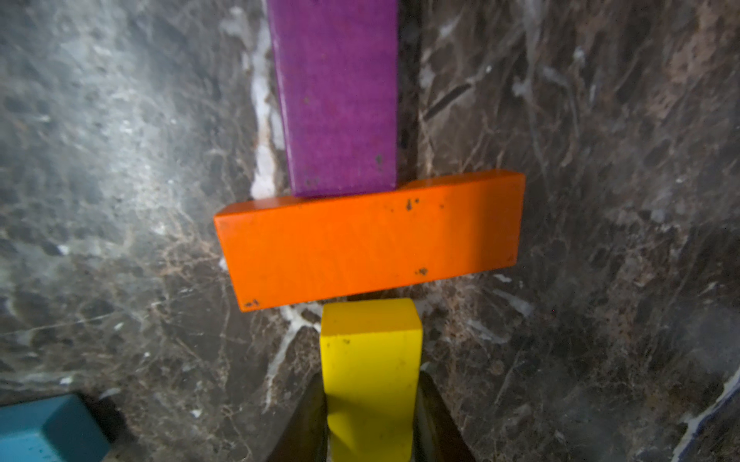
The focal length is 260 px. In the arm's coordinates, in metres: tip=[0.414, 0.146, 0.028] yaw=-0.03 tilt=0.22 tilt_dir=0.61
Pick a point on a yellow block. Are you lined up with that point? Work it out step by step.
Yellow block: pixel (370, 351)
Spot straight below the gripper: (368, 385)
Error right in the image ≈ -0.002 m
Error up in the image ≈ 0.025 m
Image right, in the arm's axes = (cos(yaw), sin(yaw)) = (cos(-0.03), sin(-0.03)) = (1.000, -0.030)
Image up, in the arm's axes = (-sin(yaw), cos(yaw)) = (0.030, 1.000)
Move = error right × image right + error up × image up = -0.002 × (1.000, -0.030) + 0.025 × (0.030, 1.000) = (-0.001, 0.025) m
Goal = tip + move = (0.414, 0.146) + (-0.001, 0.025) = (0.413, 0.171) m
Length of the move = √((-0.001)² + 0.025²) = 0.025 m
Lined up (within 0.02 m)? 0.025 ≥ 0.02, so no
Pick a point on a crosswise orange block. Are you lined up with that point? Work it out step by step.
Crosswise orange block: pixel (369, 239)
Spot straight below the gripper: (368, 385)
Error right in the image ≈ -0.001 m
Error up in the image ≈ 0.053 m
Image right, in the arm's axes = (cos(yaw), sin(yaw)) = (cos(-0.03), sin(-0.03)) = (1.000, -0.030)
Image up, in the arm's axes = (-sin(yaw), cos(yaw)) = (0.030, 1.000)
Move = error right × image right + error up × image up = -0.001 × (1.000, -0.030) + 0.053 × (0.030, 1.000) = (0.001, 0.053) m
Goal = tip + move = (0.414, 0.146) + (0.001, 0.053) = (0.415, 0.199) m
Length of the move = √(0.001² + 0.053²) = 0.053 m
Lined up (within 0.02 m)? 0.053 ≥ 0.02, so no
